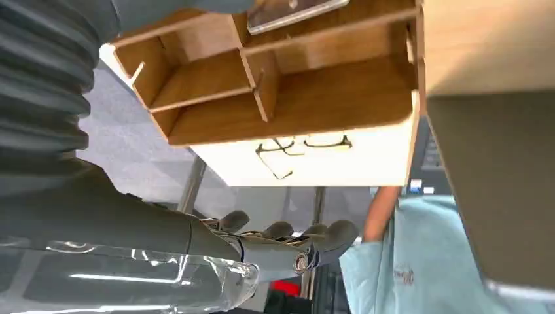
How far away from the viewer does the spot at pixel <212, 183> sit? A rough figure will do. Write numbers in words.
two hundred sixty-eight centimetres
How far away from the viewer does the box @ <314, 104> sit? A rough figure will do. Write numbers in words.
twenty centimetres
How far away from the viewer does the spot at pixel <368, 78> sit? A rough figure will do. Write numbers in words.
twenty centimetres
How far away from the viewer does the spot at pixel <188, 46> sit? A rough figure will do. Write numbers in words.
twenty-five centimetres
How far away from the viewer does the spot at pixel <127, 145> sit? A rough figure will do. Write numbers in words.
two hundred thirty-three centimetres
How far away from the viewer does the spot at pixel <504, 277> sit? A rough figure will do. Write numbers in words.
thirteen centimetres
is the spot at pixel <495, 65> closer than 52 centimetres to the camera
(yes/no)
yes
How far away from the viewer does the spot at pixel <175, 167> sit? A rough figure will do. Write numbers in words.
two hundred fifty-one centimetres
